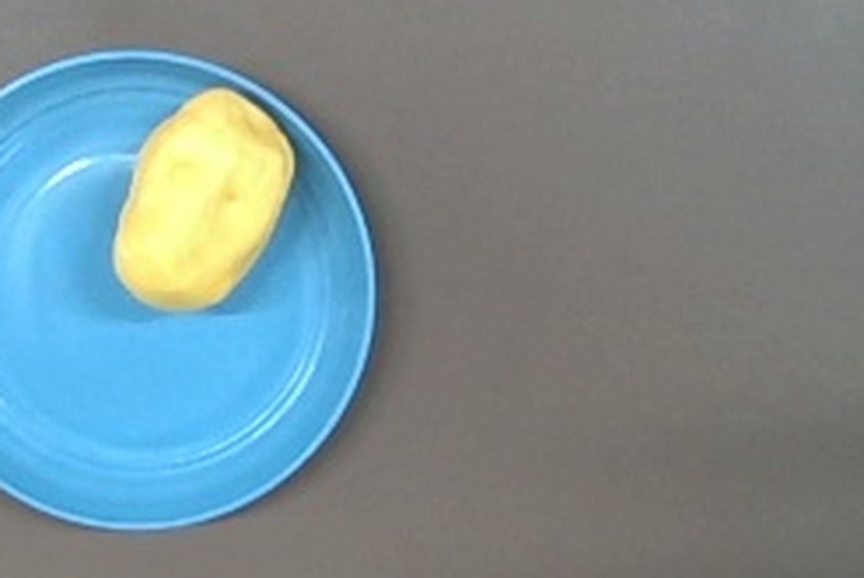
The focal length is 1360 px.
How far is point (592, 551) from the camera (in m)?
0.590
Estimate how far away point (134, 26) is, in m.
0.571
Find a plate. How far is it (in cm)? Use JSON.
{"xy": [54, 394], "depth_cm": 58.2}
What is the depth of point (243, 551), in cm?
59.5
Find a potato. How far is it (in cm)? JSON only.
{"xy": [201, 201], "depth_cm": 52.6}
